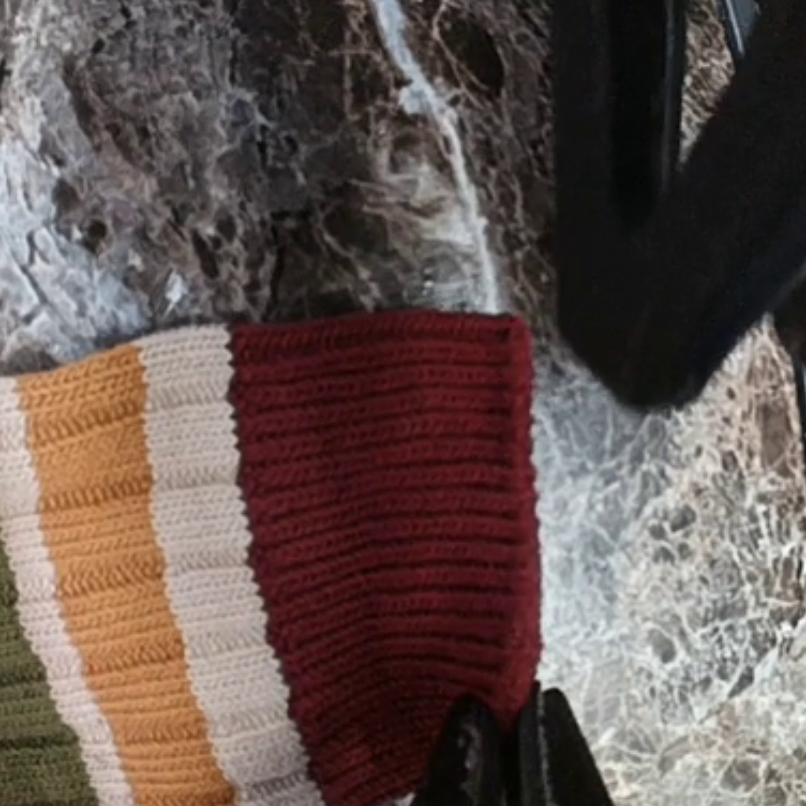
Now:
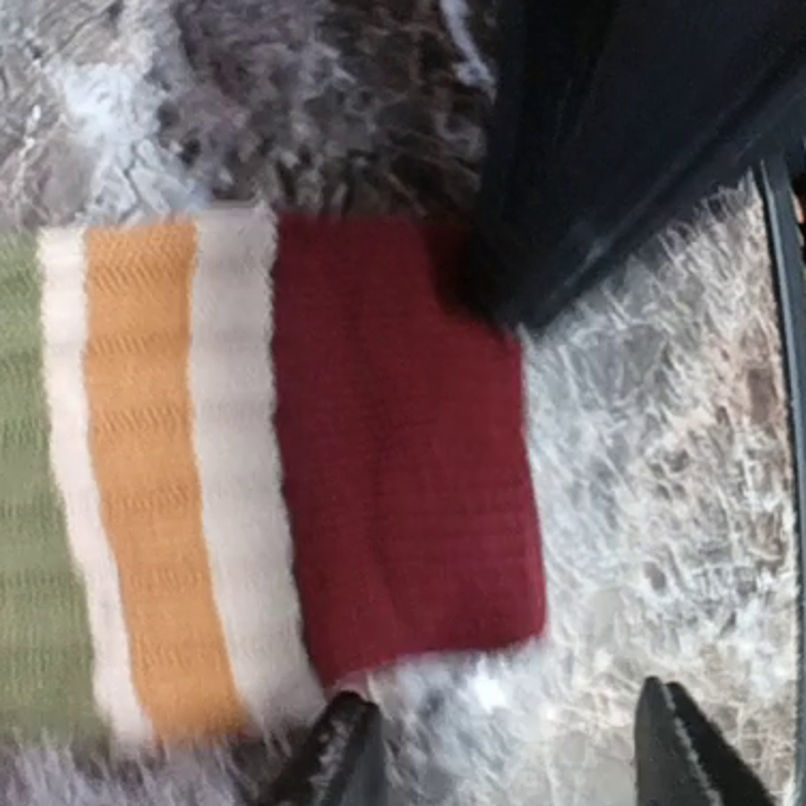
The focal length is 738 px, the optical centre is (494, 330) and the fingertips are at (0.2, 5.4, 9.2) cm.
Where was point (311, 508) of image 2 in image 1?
[302, 652]
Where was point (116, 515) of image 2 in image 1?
[99, 677]
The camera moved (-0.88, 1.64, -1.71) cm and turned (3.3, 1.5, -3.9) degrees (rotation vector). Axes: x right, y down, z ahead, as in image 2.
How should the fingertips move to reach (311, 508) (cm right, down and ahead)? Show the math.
Same point in image 1: (302, 652)
Lens distortion: too large to triangulate
Depth ≈ 10.7 cm
Right of the camera ≈ -2.8 cm
Down from the camera ≈ 2.7 cm
From the fingertips = (right, down, depth) - fingertips = (-2.8, 2.7, 10.7) - (0.2, 5.4, 9.2) = (-3.0, -2.7, 1.5) cm
Is that point where the fingertips would close? no
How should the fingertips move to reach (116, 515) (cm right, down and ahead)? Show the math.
Same point in image 1: (99, 677)
Lens distortion: too large to triangulate
Depth ≈ 9.6 cm
Right of the camera ≈ -5.5 cm
Down from the camera ≈ 2.7 cm
From the fingertips = (right, down, depth) - fingertips = (-5.5, 2.7, 9.6) - (0.2, 5.4, 9.2) = (-5.7, -2.7, 0.4) cm
Is that point where the fingertips would close? no
